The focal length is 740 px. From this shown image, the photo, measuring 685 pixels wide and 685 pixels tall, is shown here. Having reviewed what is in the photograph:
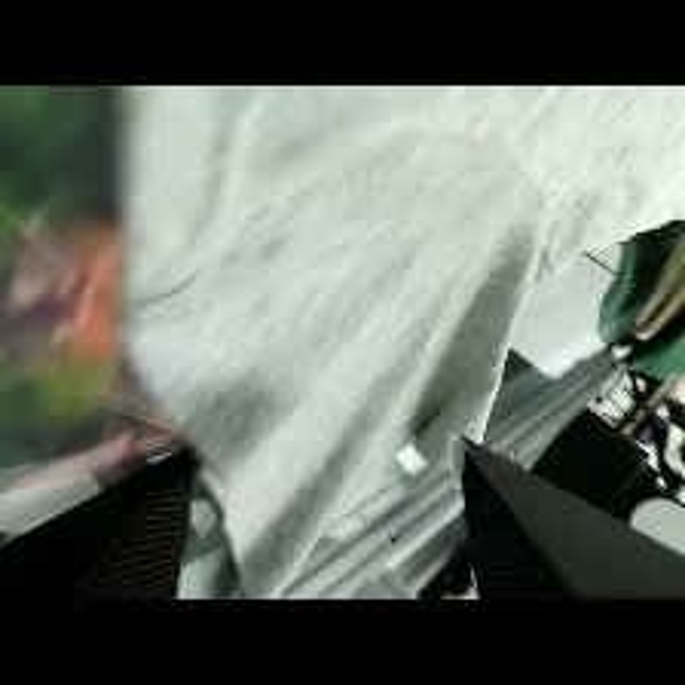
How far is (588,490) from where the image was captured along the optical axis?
2.126 feet

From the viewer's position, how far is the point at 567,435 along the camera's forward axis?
66.2 cm

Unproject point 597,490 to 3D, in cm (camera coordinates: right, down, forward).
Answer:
(24.4, 12.0, 64.3)

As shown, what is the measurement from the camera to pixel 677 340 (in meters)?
0.83

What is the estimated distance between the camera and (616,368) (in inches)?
30.76

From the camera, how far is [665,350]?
2.759 ft

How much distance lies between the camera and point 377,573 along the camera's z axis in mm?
393

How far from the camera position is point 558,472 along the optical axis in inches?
26.11

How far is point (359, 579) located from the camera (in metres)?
0.38

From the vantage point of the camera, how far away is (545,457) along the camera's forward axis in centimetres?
66.8

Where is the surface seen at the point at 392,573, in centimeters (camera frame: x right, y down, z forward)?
(4.0, 11.9, 39.9)
